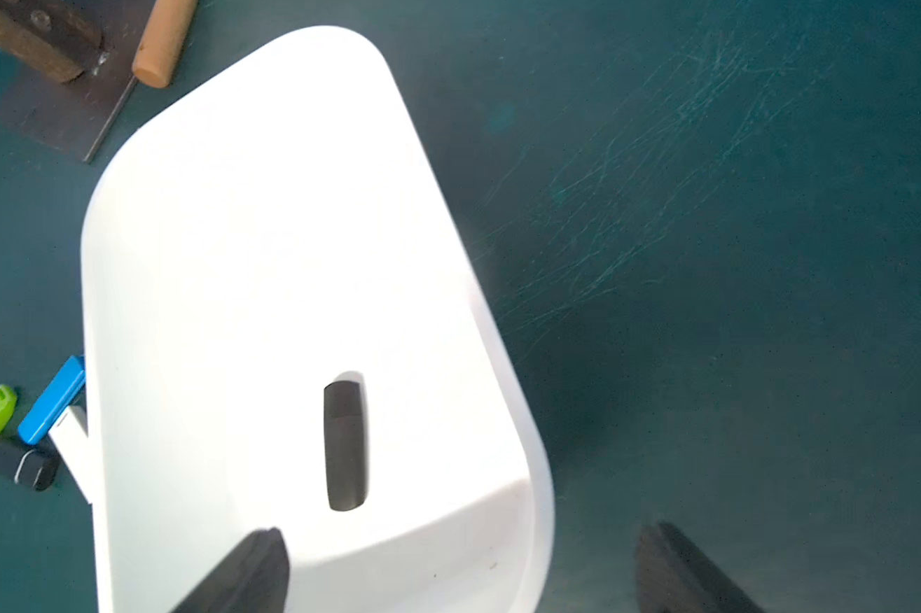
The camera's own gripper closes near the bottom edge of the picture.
**Would the hand remain short of the black usb flash drive following a 5 cm forward move along its axis?**
yes

**Where is the black usb flash drive left-right relative to the gripper fingers, and how far?**
left: 5.0 cm

